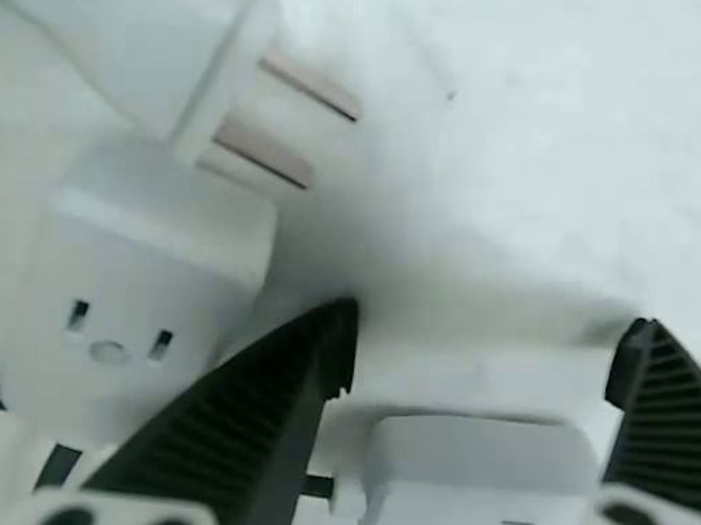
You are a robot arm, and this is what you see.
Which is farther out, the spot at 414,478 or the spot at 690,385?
The spot at 414,478.
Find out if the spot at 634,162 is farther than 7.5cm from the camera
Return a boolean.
True
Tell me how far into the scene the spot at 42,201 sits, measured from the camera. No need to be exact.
10cm.
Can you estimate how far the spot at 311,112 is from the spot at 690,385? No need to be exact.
7cm.
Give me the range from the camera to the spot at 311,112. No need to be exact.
9cm.
